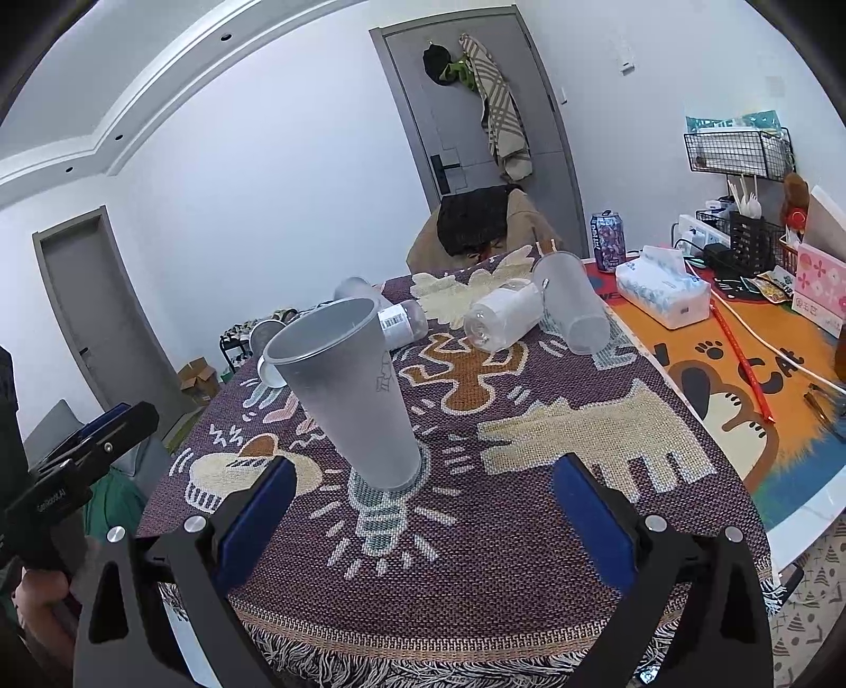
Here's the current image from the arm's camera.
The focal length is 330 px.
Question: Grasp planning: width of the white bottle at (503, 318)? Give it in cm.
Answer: 6.9

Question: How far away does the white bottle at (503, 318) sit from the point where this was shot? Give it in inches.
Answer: 14.6

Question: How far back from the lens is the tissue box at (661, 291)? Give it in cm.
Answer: 32.5

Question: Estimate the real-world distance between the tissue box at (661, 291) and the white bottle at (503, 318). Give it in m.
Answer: 0.219

